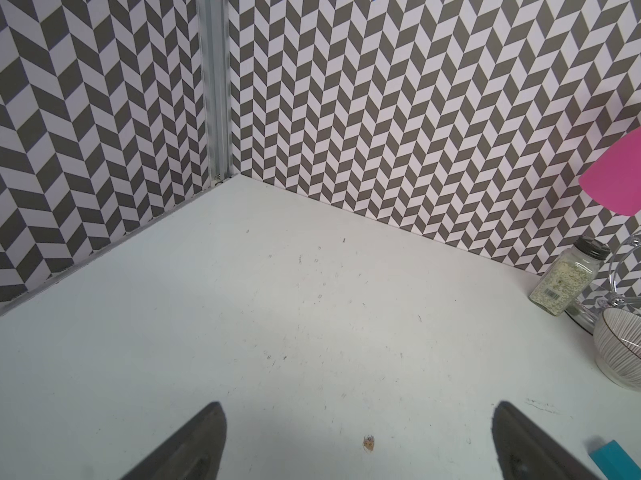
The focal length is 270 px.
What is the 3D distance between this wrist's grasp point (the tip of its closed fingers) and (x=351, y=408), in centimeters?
16.3

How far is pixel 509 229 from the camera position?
477 mm

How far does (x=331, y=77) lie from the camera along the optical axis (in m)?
0.461

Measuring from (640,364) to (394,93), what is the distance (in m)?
0.465

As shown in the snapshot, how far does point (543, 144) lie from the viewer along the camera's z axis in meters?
0.409

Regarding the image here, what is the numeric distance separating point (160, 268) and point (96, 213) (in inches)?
5.41

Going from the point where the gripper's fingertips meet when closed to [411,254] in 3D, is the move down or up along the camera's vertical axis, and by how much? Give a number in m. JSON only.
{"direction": "up", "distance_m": 0.034}

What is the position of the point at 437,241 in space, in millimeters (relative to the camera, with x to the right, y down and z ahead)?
(245, 4, 531)

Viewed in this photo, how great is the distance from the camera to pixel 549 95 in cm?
38.3

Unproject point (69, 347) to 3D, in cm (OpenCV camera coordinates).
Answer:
(-20.5, 8.4, 24.5)

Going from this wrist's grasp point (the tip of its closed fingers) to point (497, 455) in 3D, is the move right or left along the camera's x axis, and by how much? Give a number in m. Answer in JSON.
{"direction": "right", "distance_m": 0.044}

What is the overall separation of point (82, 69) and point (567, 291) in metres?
0.662

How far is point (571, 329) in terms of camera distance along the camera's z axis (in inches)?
14.30

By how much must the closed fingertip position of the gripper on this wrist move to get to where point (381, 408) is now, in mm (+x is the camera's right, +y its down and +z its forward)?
(44, 86, 142)

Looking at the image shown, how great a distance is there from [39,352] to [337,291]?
269mm

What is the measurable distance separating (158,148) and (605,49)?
0.654 meters

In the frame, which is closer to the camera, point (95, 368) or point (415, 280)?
point (95, 368)

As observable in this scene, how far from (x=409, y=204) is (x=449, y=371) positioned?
31.3 cm

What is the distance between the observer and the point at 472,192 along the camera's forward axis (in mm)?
469

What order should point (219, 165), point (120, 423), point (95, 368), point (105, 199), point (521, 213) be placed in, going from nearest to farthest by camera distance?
point (120, 423) → point (95, 368) → point (105, 199) → point (521, 213) → point (219, 165)

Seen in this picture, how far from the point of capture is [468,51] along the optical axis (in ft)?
1.285

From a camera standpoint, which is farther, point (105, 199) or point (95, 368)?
point (105, 199)

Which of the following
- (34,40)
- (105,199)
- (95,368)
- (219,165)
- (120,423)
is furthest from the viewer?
(219,165)

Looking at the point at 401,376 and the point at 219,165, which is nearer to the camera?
the point at 401,376

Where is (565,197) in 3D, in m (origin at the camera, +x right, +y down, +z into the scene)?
(0.432, -0.072, 0.430)

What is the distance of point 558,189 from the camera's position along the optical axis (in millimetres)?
428

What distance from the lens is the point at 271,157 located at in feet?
1.824
